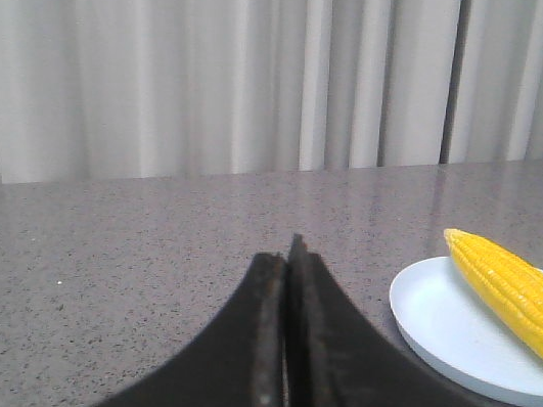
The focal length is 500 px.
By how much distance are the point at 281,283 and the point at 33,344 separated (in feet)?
1.15

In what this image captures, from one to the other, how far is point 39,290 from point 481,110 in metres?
0.72

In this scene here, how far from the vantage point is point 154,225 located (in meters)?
0.59

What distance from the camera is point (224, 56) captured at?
715 millimetres

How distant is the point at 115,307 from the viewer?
0.43 meters

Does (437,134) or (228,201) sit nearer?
(228,201)

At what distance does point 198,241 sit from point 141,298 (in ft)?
0.38

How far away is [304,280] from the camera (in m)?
0.10

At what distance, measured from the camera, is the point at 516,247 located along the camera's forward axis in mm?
552

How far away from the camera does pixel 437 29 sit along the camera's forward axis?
0.75m

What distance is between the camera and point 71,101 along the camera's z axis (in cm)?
69.7

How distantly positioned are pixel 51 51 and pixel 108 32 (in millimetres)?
77

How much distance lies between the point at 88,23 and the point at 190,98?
165 mm

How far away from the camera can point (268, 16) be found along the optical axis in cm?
70.7

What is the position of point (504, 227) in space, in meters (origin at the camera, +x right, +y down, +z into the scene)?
(0.281, 0.029, 0.600)

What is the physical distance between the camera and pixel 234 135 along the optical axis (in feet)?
2.48

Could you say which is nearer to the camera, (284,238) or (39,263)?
(39,263)

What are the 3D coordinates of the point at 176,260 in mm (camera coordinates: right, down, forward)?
(-95, 57, 511)

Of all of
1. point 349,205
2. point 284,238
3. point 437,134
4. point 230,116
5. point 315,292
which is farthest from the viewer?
point 437,134

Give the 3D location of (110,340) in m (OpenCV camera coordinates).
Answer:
(-0.122, 0.103, 0.395)

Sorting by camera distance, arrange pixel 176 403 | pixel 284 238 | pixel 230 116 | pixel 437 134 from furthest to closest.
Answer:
pixel 437 134 > pixel 230 116 > pixel 284 238 > pixel 176 403

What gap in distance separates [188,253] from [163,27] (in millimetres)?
333
